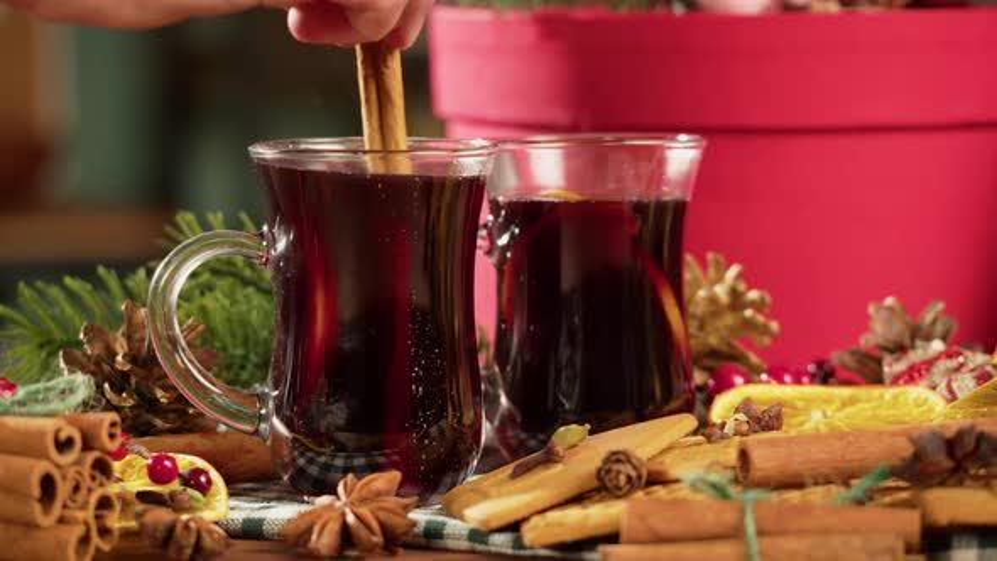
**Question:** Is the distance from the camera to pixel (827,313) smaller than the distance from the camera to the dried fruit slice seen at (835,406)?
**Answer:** No

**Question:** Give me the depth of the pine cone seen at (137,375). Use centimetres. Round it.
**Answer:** 87 centimeters

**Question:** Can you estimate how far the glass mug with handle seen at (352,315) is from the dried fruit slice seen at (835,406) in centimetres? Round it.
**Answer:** 18 centimeters

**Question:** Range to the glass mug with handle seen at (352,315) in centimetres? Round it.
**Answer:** 81 centimeters

